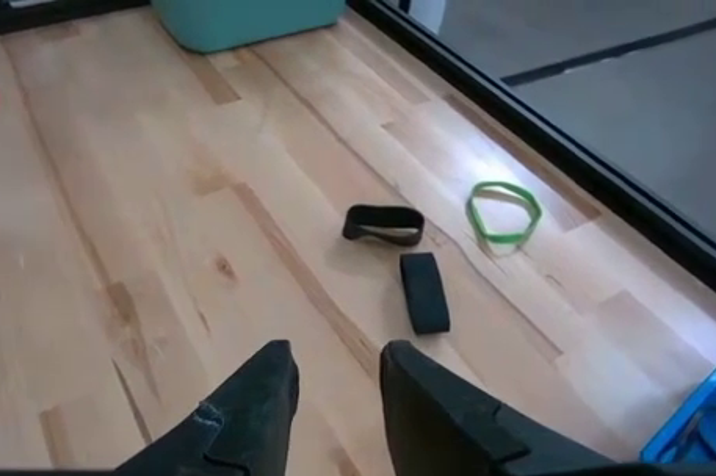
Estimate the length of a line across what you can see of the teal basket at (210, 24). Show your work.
Physical size ≈ 15.9 cm
Edge pixels: (165, 26), (325, 26)
Size in pixels = 325 − 165 = 160 px
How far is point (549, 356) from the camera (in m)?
0.299
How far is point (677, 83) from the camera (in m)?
2.110
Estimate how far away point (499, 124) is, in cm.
43.9
